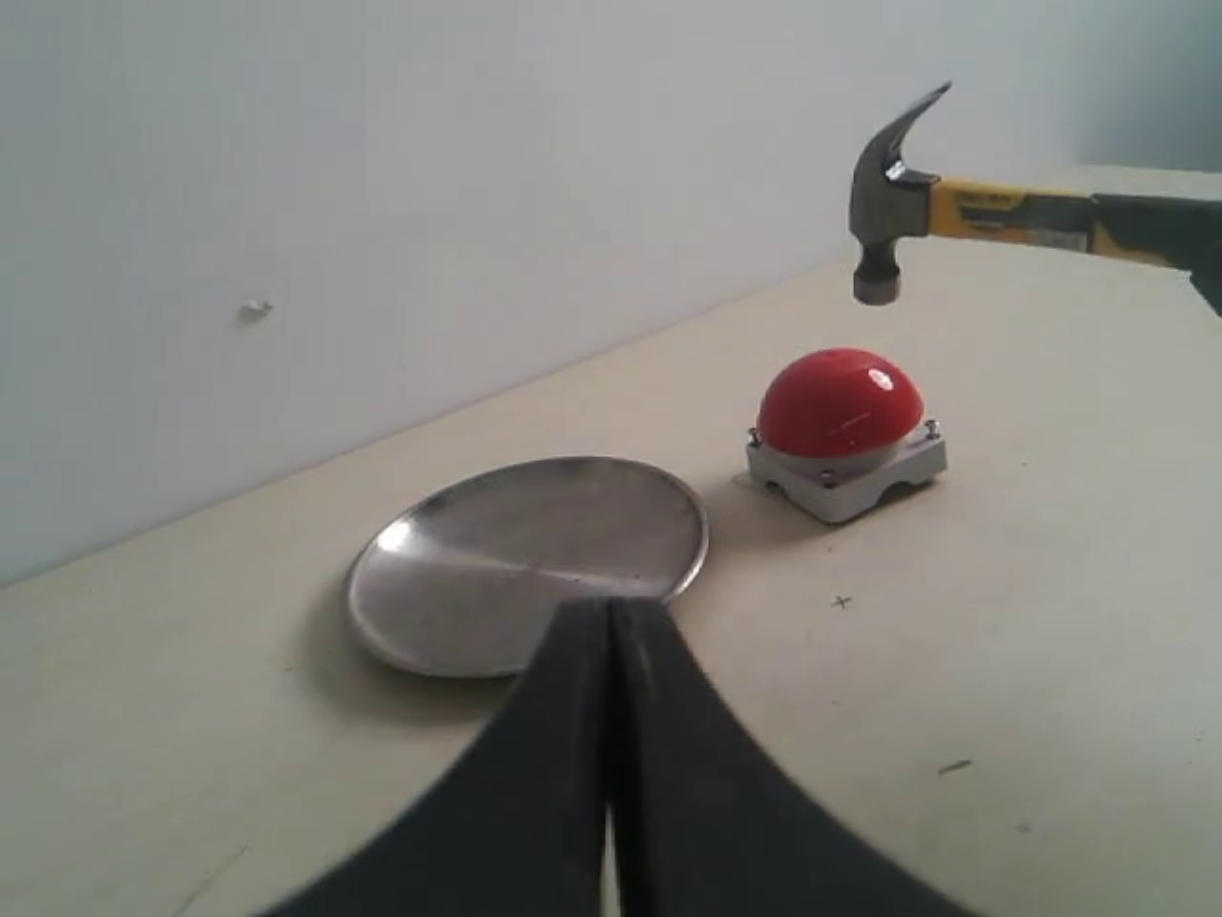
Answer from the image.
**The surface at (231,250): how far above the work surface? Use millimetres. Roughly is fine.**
169 millimetres

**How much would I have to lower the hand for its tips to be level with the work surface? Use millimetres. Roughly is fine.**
211 millimetres

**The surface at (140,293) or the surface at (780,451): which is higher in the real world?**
The surface at (140,293)

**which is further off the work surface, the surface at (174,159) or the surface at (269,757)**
The surface at (174,159)

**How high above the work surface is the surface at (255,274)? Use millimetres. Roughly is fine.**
149 millimetres

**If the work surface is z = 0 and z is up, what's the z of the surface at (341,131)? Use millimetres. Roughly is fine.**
226 millimetres

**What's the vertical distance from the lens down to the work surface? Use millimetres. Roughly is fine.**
289 millimetres

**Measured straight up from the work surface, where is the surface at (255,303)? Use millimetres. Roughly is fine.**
130 millimetres

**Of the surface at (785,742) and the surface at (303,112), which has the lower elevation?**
The surface at (785,742)

